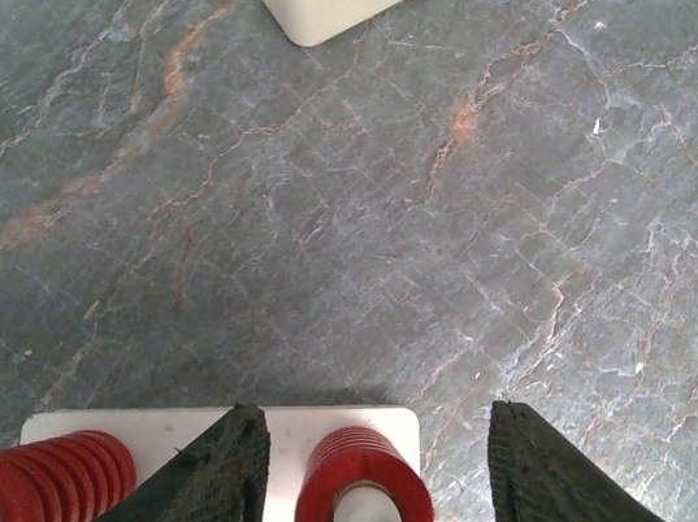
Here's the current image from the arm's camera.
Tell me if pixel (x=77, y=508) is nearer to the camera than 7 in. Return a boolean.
true
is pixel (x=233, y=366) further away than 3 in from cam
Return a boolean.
true
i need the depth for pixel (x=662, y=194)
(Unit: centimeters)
About 19.8 cm from the camera.
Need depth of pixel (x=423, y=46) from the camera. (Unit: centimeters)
About 21.1 cm.
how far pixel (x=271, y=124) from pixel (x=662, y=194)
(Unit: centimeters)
Looks like 16.0 cm.
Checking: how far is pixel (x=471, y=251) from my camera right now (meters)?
Approximately 0.191 m.
